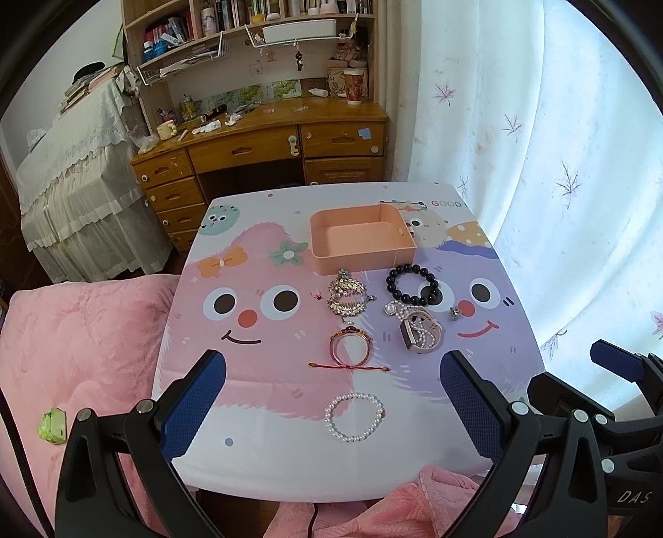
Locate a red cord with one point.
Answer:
[349,352]

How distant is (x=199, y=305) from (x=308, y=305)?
20.7 centimetres

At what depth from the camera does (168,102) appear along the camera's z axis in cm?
99.5

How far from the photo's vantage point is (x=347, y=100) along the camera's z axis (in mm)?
958

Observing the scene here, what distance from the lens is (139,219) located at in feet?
3.545

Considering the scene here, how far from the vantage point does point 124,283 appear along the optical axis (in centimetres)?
64.2

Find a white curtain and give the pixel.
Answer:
[560,165]

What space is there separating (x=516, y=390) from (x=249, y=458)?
0.410m

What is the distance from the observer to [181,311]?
42.2 centimetres

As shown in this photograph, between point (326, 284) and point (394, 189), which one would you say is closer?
point (326, 284)

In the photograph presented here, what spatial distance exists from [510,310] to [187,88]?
177.9 cm

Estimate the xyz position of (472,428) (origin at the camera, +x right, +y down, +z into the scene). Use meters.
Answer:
(0.054, 0.057, 0.075)

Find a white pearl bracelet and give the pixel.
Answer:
(354, 417)

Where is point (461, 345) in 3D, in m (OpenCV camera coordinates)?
(0.207, 0.103, 0.357)

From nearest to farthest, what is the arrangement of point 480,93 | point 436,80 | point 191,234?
1. point 480,93
2. point 436,80
3. point 191,234

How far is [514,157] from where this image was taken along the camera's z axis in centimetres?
34.8

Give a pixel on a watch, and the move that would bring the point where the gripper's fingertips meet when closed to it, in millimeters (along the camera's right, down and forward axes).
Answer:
(418, 331), offset (137, 44, 244)

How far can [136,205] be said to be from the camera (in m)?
1.043

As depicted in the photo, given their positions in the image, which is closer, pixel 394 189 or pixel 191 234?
pixel 394 189

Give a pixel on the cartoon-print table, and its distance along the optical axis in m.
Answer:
(257, 430), 0.298 m

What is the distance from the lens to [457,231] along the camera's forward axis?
0.513 metres

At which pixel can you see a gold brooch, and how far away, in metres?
(346,294), 0.424 metres

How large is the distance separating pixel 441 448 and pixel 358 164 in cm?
103.2
